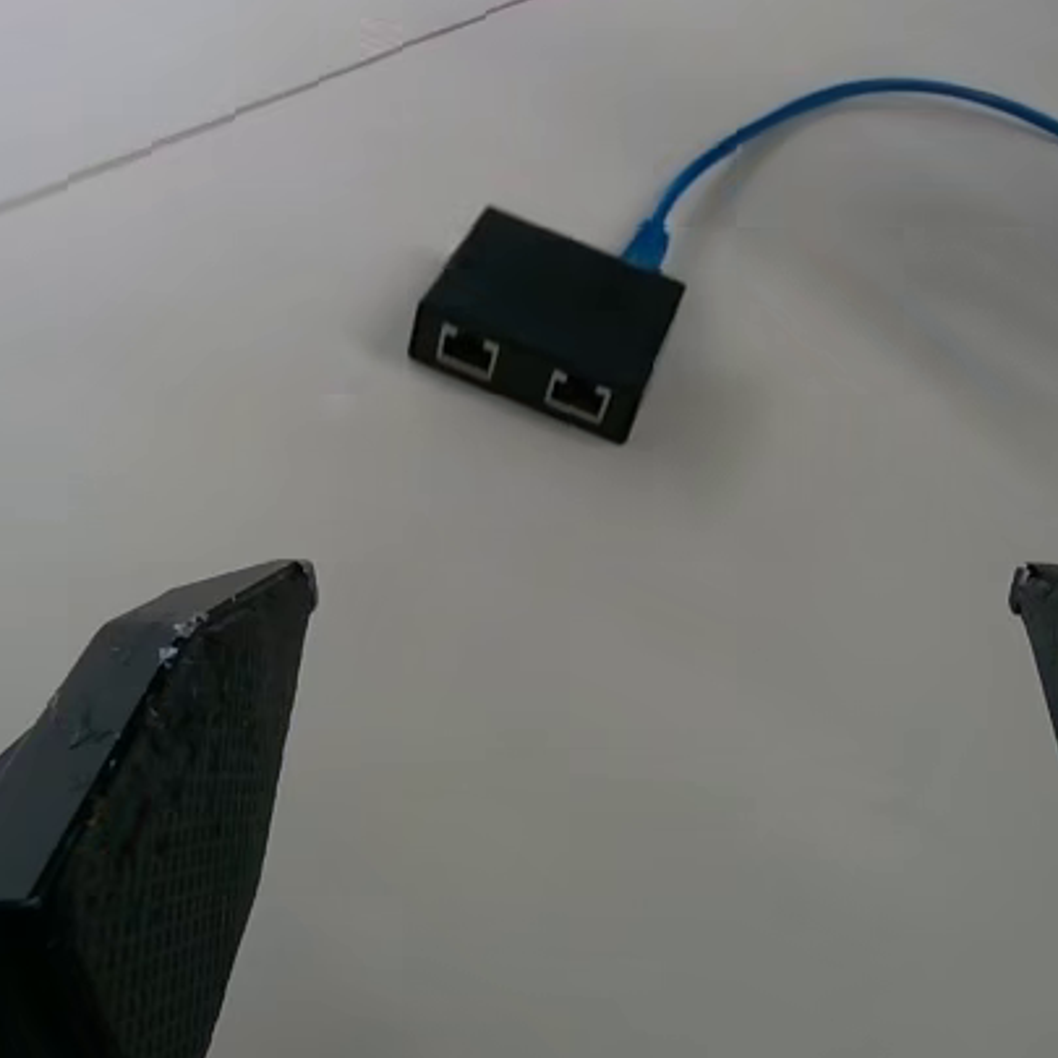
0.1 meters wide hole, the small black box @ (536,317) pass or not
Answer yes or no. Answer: yes
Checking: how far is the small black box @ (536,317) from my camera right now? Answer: Looks like 0.230 meters.
